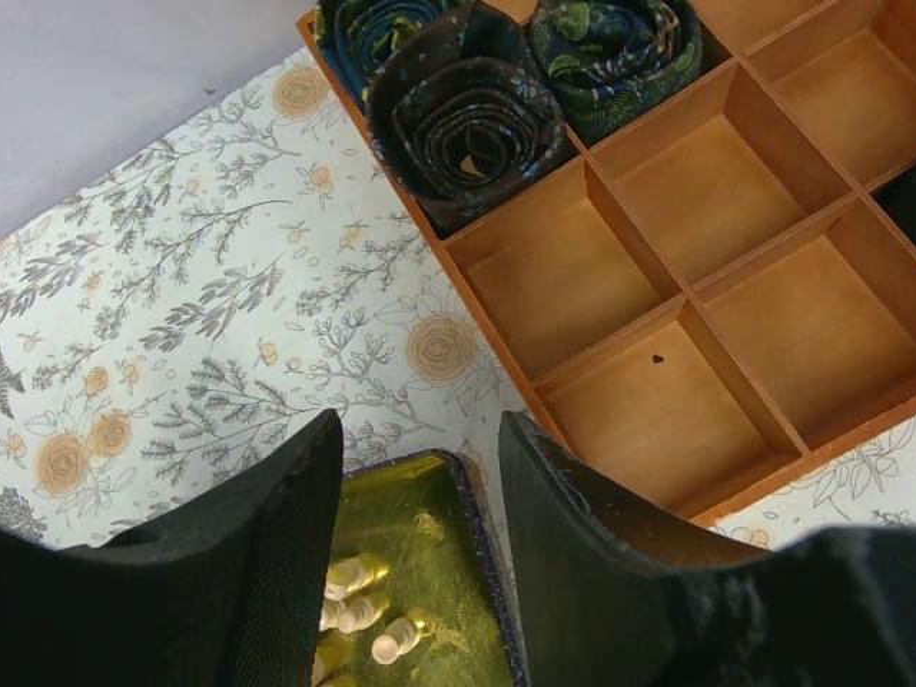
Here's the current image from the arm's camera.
Query: What's the camera's distance to the flowery table cover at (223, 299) in inches? Return JSON.
Result: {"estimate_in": 15.5}
Query: The flowery table cover is on the left or the right of the end effector? Return JSON.
Result: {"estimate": "left"}
